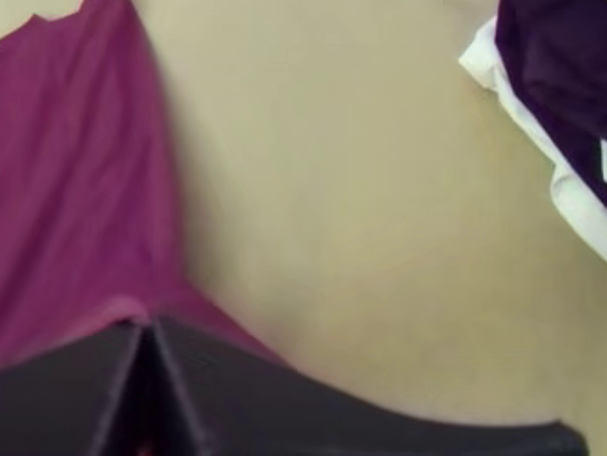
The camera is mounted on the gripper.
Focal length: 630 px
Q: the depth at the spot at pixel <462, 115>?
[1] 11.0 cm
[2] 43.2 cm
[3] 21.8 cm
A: [2]
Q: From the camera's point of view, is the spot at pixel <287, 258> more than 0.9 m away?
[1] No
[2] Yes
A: [1]
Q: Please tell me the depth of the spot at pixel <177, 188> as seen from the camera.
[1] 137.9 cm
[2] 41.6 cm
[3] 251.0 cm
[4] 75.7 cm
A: [2]
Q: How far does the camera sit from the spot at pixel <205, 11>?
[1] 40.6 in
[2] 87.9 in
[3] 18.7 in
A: [3]
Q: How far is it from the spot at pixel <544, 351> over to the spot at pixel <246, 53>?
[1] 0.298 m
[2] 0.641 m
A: [1]
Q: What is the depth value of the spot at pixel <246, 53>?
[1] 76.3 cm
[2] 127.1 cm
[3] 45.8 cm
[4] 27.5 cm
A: [3]
